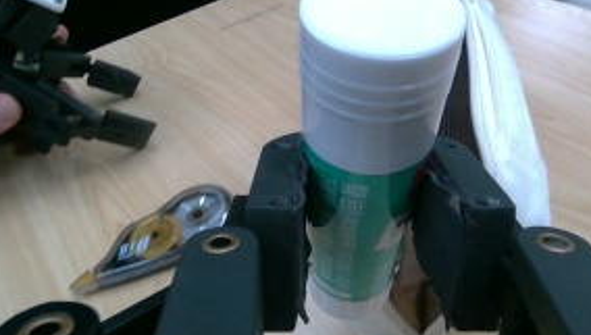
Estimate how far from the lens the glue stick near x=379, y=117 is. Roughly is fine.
Approximately 7 cm.
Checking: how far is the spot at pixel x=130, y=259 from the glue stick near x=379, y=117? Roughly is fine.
Approximately 23 cm.
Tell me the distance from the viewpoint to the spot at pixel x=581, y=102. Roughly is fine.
Approximately 33 cm.
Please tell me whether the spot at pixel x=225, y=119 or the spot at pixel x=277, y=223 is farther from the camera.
The spot at pixel x=225, y=119.
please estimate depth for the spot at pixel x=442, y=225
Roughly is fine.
Approximately 8 cm.
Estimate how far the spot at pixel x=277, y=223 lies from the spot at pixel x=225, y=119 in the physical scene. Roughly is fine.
Approximately 31 cm.
